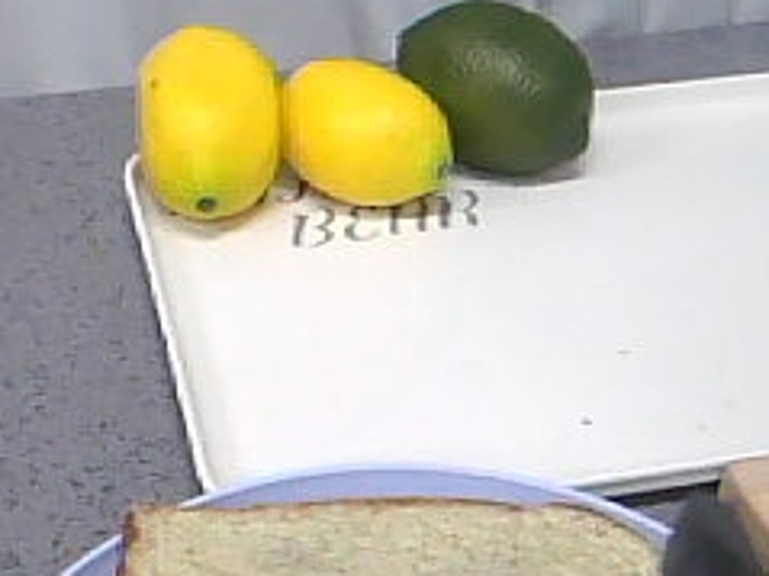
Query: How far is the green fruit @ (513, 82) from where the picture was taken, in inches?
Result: 25.1 in
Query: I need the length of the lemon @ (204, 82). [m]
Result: 0.079 m
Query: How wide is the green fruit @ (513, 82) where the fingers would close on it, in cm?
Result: 6.0 cm
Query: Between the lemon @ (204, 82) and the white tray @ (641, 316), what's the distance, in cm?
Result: 19.2 cm
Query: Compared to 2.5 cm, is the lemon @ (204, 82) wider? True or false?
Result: True
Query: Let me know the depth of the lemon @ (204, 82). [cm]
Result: 61.9 cm
